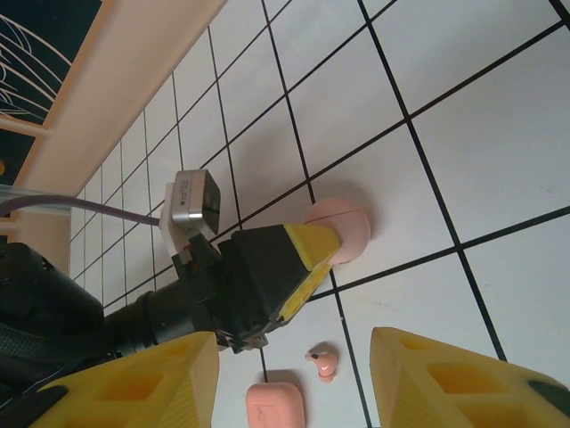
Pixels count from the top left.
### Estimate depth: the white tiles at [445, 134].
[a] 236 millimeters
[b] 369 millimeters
a

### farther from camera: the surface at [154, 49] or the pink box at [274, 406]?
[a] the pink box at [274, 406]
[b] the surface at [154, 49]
b

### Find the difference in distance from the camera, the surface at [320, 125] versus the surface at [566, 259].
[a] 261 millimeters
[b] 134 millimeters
b

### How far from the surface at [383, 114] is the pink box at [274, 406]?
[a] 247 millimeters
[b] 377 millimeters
a

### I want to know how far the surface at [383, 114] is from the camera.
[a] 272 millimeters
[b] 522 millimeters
a

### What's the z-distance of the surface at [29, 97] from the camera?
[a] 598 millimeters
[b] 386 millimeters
a

